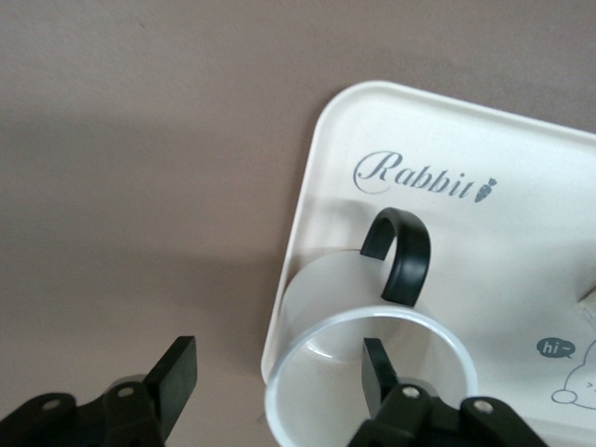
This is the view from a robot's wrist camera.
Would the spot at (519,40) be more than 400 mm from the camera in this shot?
no
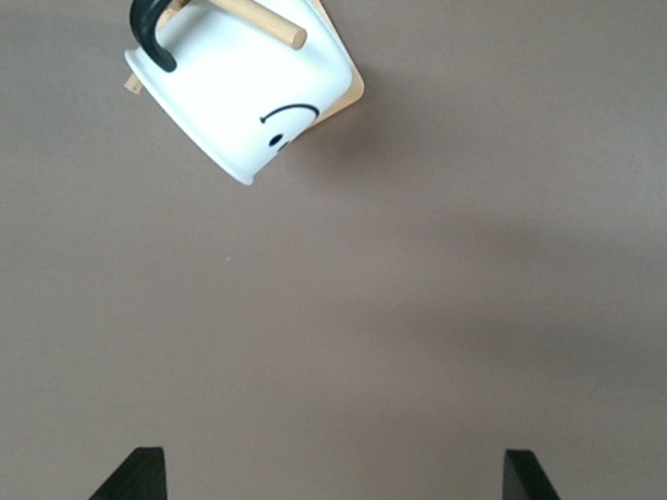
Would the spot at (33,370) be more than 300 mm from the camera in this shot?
yes
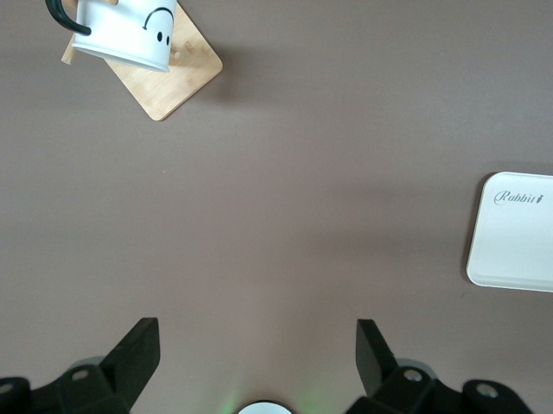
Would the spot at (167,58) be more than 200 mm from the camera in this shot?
yes
